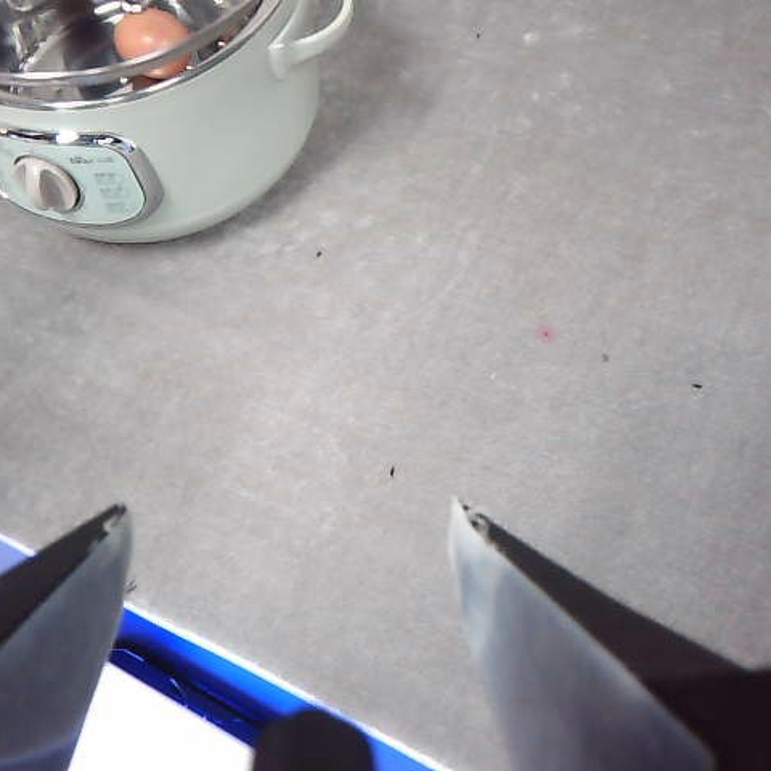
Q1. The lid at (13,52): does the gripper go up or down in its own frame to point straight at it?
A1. up

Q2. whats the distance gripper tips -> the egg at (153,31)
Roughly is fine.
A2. 45 centimeters

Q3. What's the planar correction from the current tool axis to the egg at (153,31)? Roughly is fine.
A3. left: 10 centimeters / up: 12 centimeters

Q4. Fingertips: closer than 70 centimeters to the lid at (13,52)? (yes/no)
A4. yes

